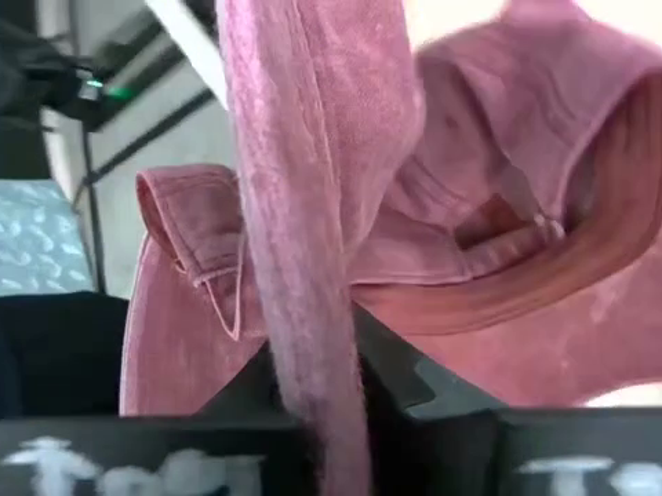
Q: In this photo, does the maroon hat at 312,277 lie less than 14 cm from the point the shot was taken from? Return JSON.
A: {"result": true}
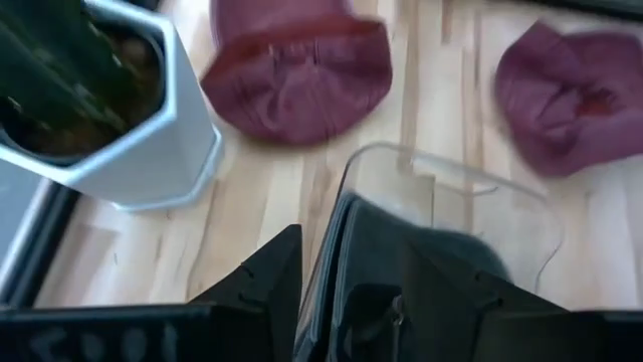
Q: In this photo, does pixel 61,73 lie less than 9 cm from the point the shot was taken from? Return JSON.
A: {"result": false}
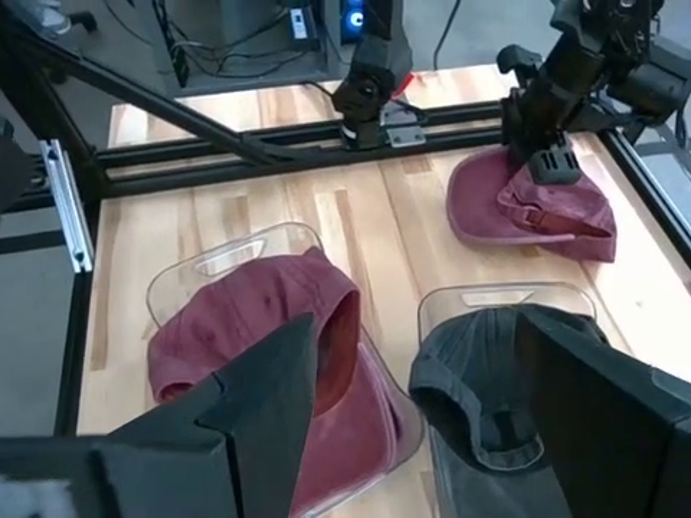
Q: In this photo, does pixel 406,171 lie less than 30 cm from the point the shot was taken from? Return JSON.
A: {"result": false}
